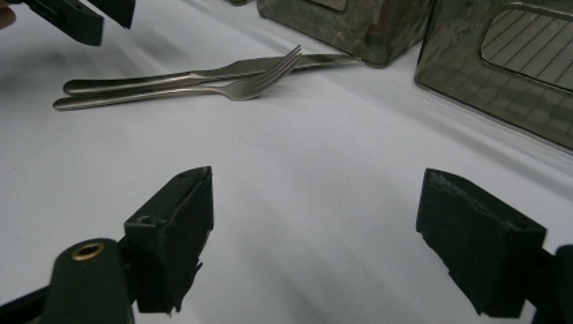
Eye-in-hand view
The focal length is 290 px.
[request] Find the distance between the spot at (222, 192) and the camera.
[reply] Relative to the camera, the spot at (222, 192) sits at a depth of 6.2 inches.
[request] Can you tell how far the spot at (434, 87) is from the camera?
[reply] From where the picture was taken, the spot at (434, 87) is about 7.5 inches away.
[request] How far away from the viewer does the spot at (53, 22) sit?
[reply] In camera coordinates, the spot at (53, 22) has a depth of 7.2 inches.
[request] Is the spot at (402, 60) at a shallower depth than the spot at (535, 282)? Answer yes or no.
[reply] No
